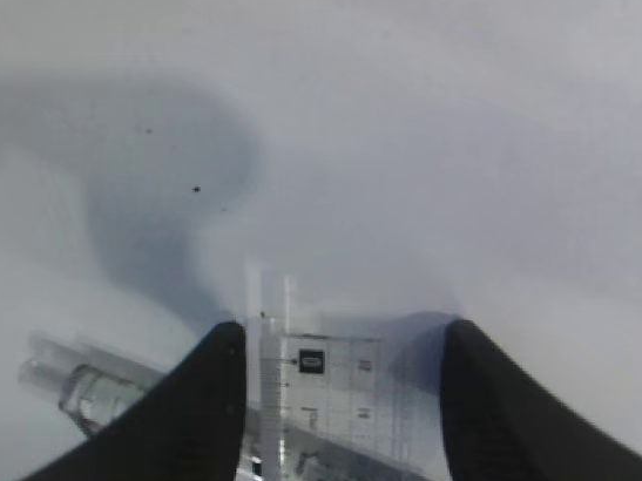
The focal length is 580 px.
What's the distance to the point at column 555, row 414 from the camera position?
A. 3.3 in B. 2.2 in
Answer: A
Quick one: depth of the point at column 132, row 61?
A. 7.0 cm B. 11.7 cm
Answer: B
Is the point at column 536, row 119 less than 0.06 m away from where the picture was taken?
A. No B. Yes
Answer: A
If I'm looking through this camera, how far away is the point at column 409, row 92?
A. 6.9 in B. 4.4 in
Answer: B
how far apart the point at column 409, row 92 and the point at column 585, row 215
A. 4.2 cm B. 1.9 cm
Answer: A
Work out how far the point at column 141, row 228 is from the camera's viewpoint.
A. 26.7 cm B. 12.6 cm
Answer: B
